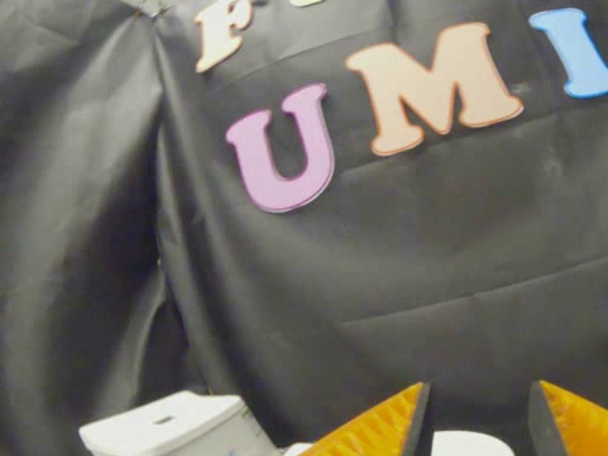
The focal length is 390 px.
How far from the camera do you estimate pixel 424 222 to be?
2.531 feet

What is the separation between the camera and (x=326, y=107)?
888 millimetres

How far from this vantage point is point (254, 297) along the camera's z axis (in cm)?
93.5

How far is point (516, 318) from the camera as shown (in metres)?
0.674

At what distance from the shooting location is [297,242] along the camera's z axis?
0.892 m

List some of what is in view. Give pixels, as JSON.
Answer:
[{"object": "tank", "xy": [169, 450]}]

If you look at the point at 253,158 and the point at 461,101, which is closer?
the point at 461,101

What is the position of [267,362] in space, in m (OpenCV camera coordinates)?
(-0.121, 0.369, 0.915)

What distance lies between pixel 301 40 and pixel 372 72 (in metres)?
0.264

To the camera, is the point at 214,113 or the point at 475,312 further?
the point at 214,113

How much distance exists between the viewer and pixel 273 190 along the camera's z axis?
0.930 metres

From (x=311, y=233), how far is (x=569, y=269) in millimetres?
566

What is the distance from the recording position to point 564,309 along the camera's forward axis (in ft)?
2.076

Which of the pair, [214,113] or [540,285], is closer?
[540,285]

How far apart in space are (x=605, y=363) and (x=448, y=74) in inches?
32.81

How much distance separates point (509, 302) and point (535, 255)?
0.409ft

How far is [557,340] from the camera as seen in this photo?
0.634 metres

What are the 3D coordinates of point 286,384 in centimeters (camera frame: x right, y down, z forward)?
(-8.1, 43.1, 89.2)
